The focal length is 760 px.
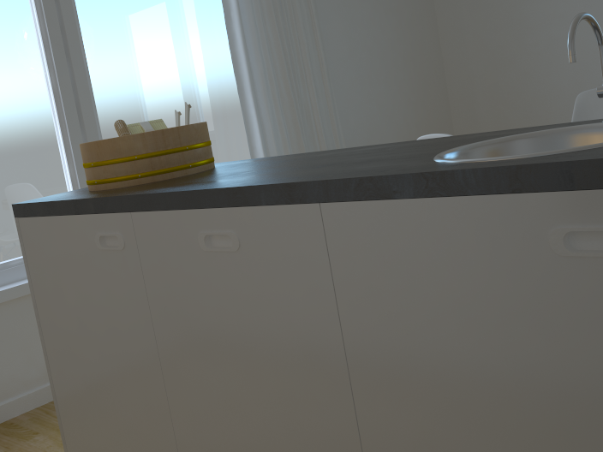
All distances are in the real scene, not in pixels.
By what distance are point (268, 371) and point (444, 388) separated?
42 cm

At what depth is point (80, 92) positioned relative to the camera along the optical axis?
11.6 feet

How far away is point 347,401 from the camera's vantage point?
142cm

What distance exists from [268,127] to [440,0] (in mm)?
2117

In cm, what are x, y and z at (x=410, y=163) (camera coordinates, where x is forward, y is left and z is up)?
(134, -19, 11)

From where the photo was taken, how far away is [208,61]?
13.6 feet

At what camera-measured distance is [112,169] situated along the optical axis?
205 cm

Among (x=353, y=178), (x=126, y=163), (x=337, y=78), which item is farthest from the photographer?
(x=337, y=78)

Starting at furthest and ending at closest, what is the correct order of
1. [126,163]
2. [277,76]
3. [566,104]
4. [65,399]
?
1. [566,104]
2. [277,76]
3. [65,399]
4. [126,163]

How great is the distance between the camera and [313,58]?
4.52 metres

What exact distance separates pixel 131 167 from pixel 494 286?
1.19 m

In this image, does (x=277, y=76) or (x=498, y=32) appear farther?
(x=498, y=32)

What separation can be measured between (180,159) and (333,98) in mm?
2692

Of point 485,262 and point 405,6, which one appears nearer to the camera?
point 485,262

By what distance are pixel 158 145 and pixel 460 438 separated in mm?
1164

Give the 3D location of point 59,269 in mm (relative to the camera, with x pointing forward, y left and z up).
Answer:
(2062, 660, -118)

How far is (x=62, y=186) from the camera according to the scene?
138 inches

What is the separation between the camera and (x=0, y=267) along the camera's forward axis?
10.7 ft

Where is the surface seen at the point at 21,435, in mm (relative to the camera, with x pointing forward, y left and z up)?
(3014, 1104, -825)

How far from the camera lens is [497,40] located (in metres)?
5.32

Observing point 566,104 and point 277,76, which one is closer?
point 277,76

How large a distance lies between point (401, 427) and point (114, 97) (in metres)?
2.79

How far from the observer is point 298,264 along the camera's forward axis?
1419 millimetres
